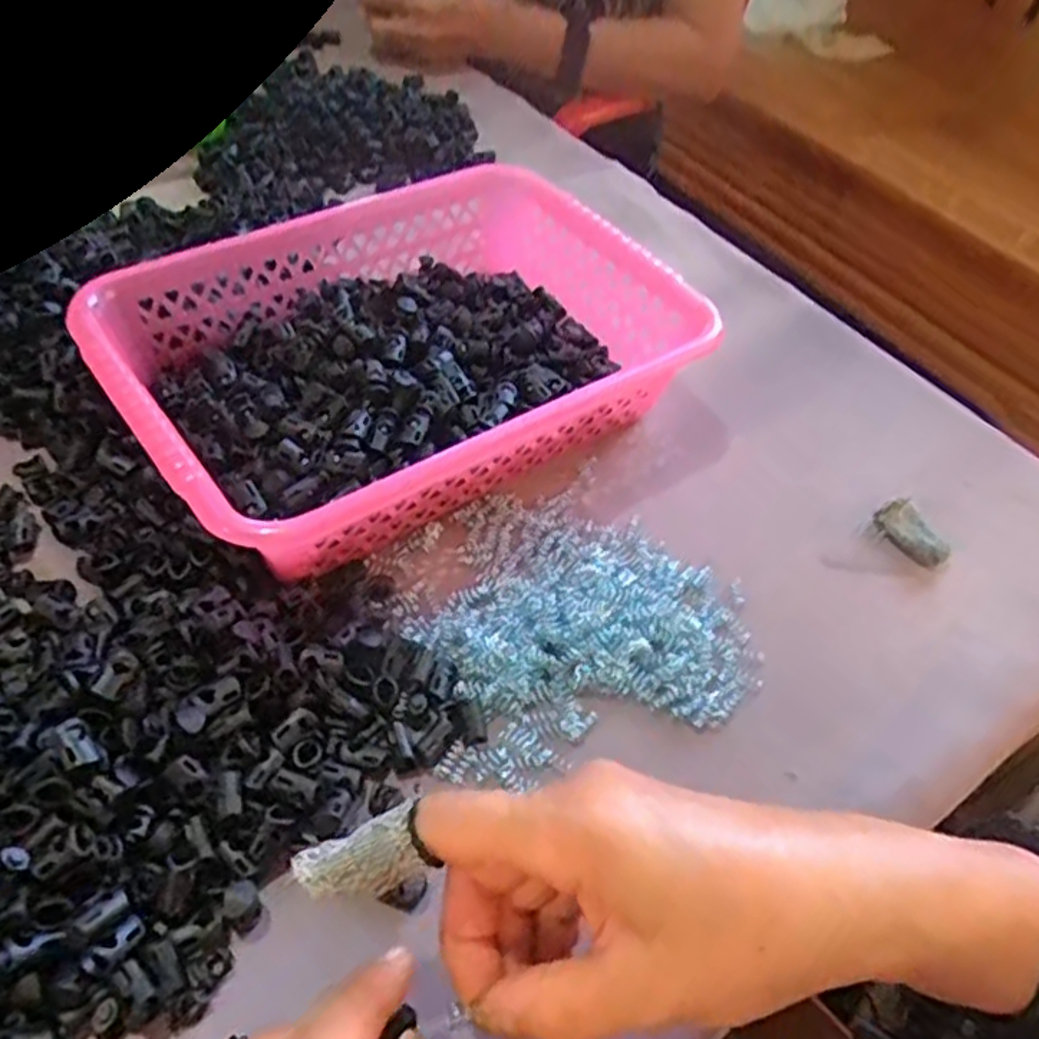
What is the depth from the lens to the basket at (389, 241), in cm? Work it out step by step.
Edge pixels: (171, 490), (651, 252)
Actual span parallel to the image plane ~ 31.2 cm
Span in pixels = sqrt((651 - 171)**2 + (490 - 252)**2) = 536 px
Focal length ~ 840 px
Distance = focal length * actual span / span in pixels = 840 * 31.2 / 536 = 48.9 cm
